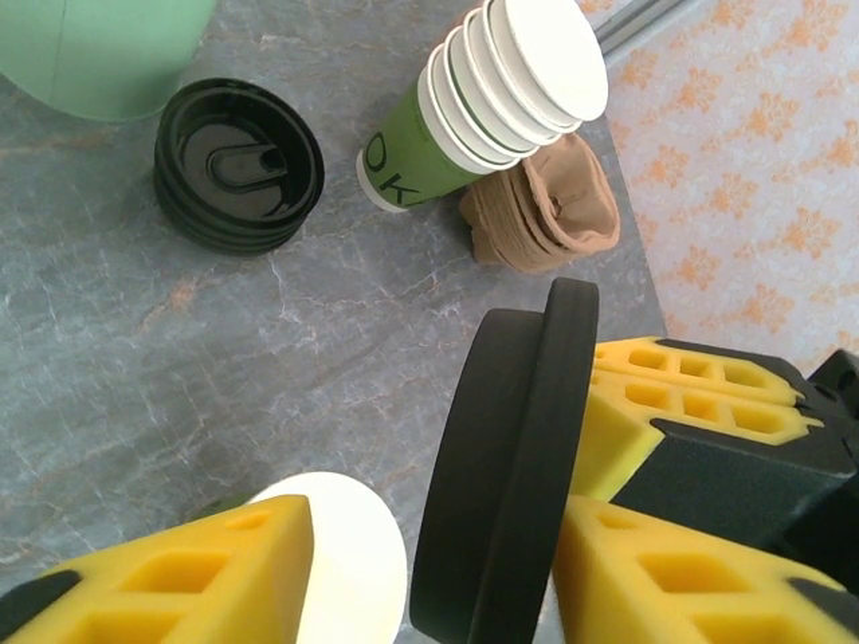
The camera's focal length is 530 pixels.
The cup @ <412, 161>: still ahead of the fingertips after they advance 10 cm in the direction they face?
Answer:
Yes.
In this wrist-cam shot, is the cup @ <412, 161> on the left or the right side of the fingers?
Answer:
Left.
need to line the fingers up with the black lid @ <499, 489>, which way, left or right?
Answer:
Right.
